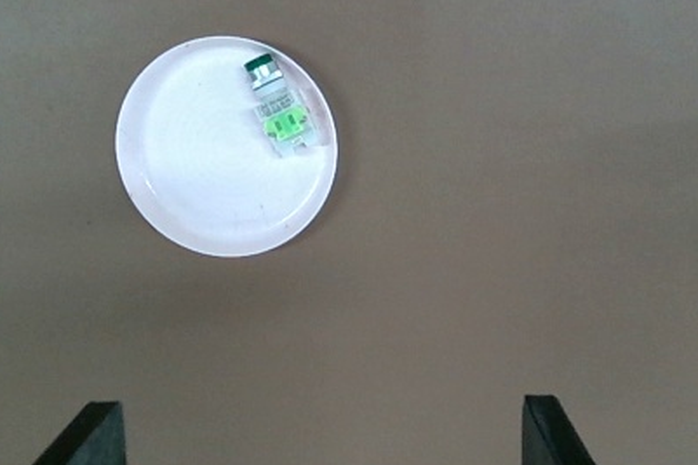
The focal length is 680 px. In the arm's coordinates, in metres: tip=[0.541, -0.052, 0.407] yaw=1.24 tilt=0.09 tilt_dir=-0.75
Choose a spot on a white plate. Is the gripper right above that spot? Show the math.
White plate: at (201, 168)
Where the gripper would land: (376, 149)
Gap right in the image ≈ -0.150 m
Gap up in the image ≈ -0.013 m
Image right, in the arm's axes = (cos(yaw), sin(yaw)) = (cos(1.24), sin(1.24)) = (0.325, 0.946)
Image up, in the arm's axes = (-sin(yaw), cos(yaw)) = (-0.946, 0.325)
Move = gap right × image right + gap up × image up = -0.150 × (0.325, 0.946) + (-0.013) × (-0.946, 0.325) = (-0.036, -0.146) m
New position = tip + move = (0.541, -0.052) + (-0.036, -0.146) = (0.505, -0.198) m
Length of the move = √((-0.036)² + (-0.146)²) = 0.150 m
Lined up (within 0.02 m)? 0.150 ≥ 0.02, so no
